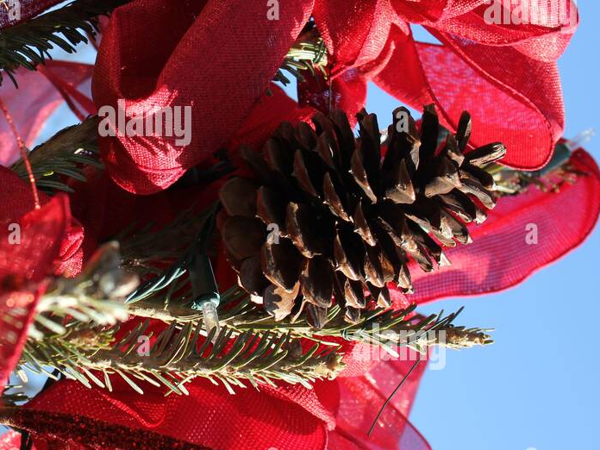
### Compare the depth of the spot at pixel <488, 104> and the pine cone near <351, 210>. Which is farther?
The spot at pixel <488, 104>

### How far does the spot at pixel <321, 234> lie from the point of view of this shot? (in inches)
13.2 in

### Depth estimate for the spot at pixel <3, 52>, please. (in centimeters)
35.4 cm

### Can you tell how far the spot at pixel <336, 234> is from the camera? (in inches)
13.1 in

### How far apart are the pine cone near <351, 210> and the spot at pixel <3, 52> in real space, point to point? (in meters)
0.102 m

